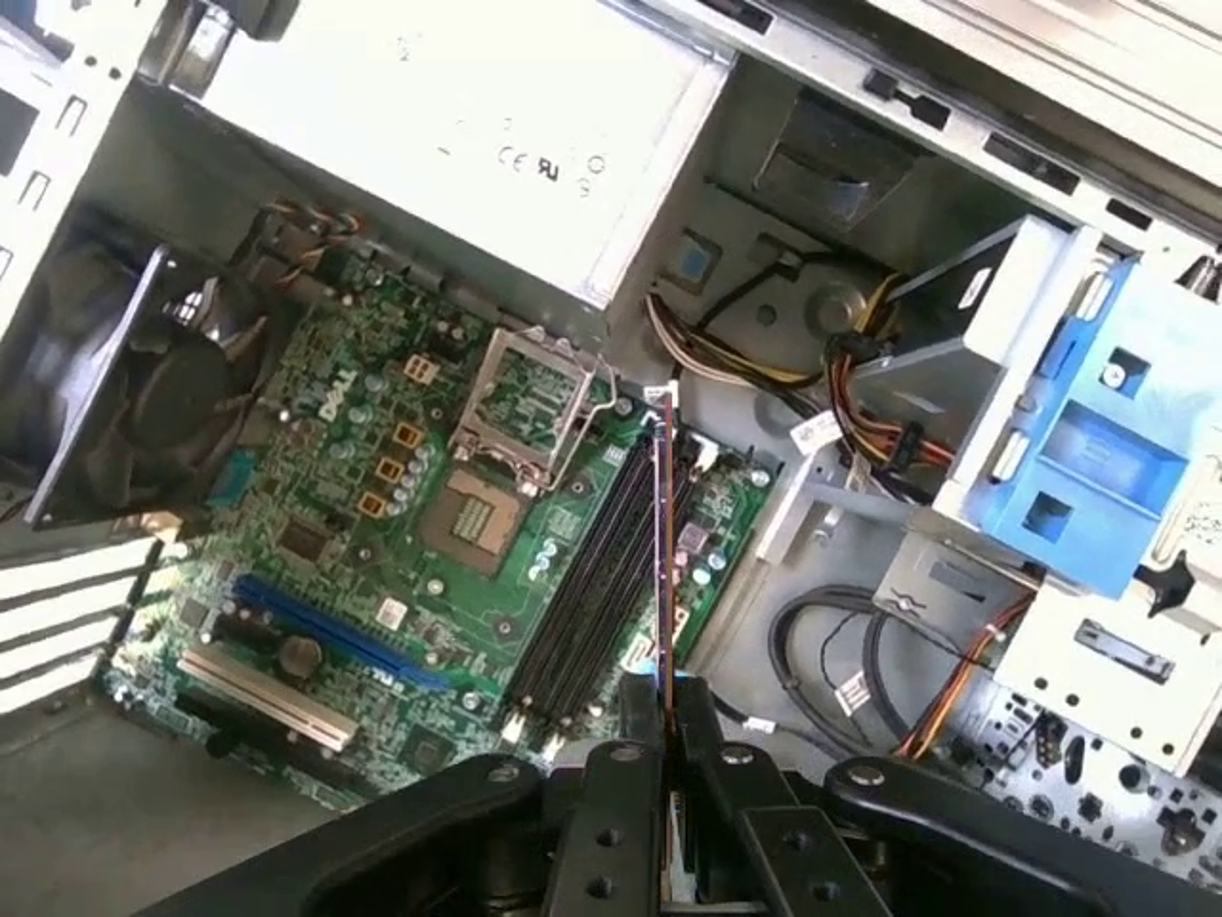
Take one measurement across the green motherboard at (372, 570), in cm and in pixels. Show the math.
Real size: about 23.9 cm
Endpoints: (271, 774), (493, 330)
Size in the image = sqrt((493 - 271)^2 + (774 - 330)^2) = 496 px
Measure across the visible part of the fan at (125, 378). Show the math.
Real size: about 8.8 cm
Endpoints: (52, 520), (189, 257)
Size in the image = sqrt((189 - 52)^2 + (520 - 257)^2) = 297 px
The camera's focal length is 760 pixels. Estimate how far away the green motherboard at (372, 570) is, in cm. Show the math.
Depth = focal length * real size / size in the image = 760 * 23.9 / 496 = 36.6 cm
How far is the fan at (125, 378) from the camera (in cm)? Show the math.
Depth = focal length * real size / size in the image = 760 * 8.8 / 297 = 22.5 cm
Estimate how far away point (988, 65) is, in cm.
19.0
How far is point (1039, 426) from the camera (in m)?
0.203
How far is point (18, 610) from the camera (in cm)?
28.4
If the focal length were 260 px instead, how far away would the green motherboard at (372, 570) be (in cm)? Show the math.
Depth = focal length * real size / size in the image = 260 * 23.9 / 496 = 12.5 cm
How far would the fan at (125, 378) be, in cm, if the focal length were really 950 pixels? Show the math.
Depth = focal length * real size / size in the image = 950 * 8.8 / 297 = 28.1 cm
